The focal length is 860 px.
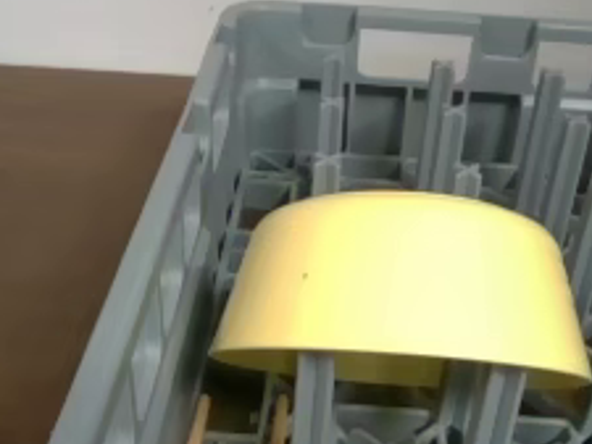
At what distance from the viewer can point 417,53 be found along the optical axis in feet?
1.584

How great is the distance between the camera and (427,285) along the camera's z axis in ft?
0.739

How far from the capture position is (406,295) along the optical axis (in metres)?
0.224

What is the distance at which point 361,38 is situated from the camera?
1.571 feet

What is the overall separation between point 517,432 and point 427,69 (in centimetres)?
23.3

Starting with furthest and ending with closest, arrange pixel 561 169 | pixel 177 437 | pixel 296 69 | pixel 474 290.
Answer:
pixel 296 69 > pixel 561 169 > pixel 177 437 > pixel 474 290

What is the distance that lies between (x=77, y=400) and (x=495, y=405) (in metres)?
0.117

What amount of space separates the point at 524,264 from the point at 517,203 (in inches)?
9.02

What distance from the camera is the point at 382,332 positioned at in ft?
0.718

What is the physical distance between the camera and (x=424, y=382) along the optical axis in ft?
1.074

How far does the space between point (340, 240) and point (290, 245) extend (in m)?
0.017

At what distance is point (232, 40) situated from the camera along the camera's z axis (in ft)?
1.422

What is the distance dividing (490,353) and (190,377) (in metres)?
0.139

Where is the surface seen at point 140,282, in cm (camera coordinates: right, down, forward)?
(-4.5, 1.8, 25.0)

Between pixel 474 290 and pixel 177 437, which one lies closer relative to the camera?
pixel 474 290

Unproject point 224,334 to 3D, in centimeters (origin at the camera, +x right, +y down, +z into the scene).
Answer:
(-2.1, 3.3, 25.2)

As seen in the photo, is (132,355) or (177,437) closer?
(132,355)

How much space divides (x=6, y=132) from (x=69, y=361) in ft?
0.748

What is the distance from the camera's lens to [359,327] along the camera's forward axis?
22.1 cm

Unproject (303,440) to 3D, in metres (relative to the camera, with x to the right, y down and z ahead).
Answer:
(0.003, 0.065, 0.256)

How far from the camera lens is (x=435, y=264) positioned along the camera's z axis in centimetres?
22.9

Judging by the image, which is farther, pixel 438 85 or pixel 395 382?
pixel 438 85

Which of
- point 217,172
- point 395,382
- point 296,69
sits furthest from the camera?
point 296,69
